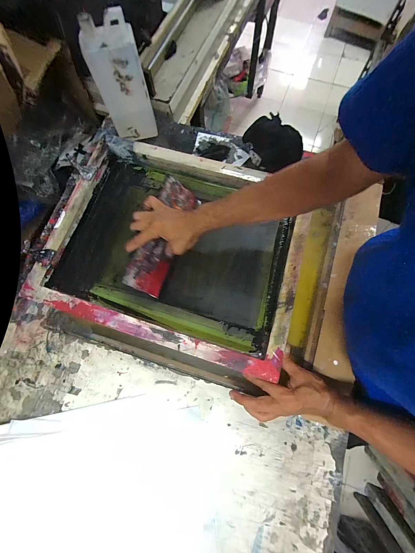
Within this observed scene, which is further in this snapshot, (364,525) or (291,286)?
(364,525)

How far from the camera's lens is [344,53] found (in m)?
1.684

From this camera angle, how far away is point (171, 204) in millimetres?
473

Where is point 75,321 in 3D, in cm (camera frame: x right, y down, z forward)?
(-26.7, 9.2, 46.4)

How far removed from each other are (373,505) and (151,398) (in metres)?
1.228

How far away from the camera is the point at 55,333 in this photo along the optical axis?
458 millimetres

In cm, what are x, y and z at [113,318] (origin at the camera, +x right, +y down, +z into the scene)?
(-17.1, 7.8, 41.9)

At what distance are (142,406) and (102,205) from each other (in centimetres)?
42.7

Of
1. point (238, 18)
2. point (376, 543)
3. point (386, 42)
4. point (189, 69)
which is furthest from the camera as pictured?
point (386, 42)

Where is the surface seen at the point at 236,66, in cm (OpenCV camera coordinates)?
(16.5, -118.0, 128.3)

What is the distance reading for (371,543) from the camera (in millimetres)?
855

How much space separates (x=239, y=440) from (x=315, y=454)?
134mm

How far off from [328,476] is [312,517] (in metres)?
0.066

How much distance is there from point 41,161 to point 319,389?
84.4 cm

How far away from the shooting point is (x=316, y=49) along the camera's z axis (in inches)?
70.85

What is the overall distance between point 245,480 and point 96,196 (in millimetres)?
625

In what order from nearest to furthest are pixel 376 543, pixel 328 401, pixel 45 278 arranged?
pixel 328 401
pixel 45 278
pixel 376 543

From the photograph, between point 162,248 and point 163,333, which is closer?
point 163,333

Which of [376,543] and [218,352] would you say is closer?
[218,352]

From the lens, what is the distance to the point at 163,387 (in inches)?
17.09

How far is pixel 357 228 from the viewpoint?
0.500 m

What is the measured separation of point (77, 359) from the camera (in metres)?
0.446

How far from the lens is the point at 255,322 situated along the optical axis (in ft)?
1.481
